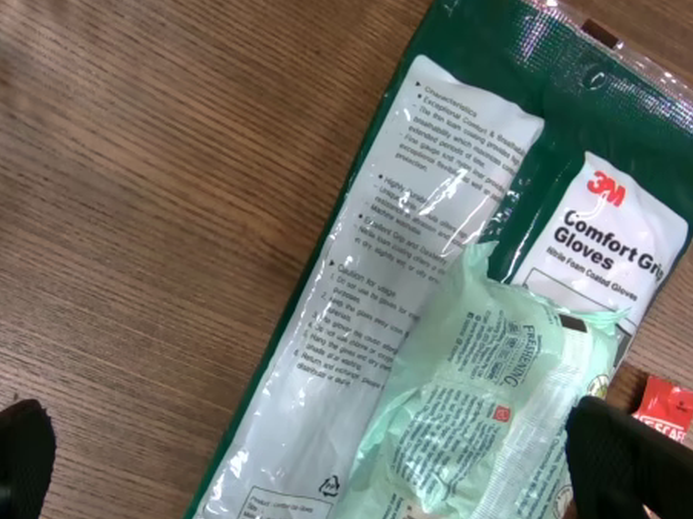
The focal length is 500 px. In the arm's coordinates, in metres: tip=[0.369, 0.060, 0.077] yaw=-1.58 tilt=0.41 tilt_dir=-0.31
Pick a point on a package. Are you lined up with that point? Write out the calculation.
Package: pixel (501, 355)
Going straight down, the gripper lands at: (280, 328)
Offset right in the image: about 0.065 m
Offset up in the image: about 0.000 m
Image right, in the arm's axes = (cos(yaw), sin(yaw)) = (cos(-1.58), sin(-1.58)) = (-0.009, -1.000)
Image up, in the arm's axes = (-sin(yaw), cos(yaw)) = (1.000, -0.009)
Move = offset right * image right + offset up * image up = 0.065 * (-0.009, -1.000) + 0.000 * (1.000, -0.009) = (-0.001, -0.065) m
Target = tip + move = (0.369, 0.060) + (-0.001, -0.065) = (0.368, -0.005) m
Length of the move = sqrt((-0.001)^2 + (-0.065)^2) = 0.065 m
Lined up (within 0.02 m)? 0.065 >= 0.02, so no
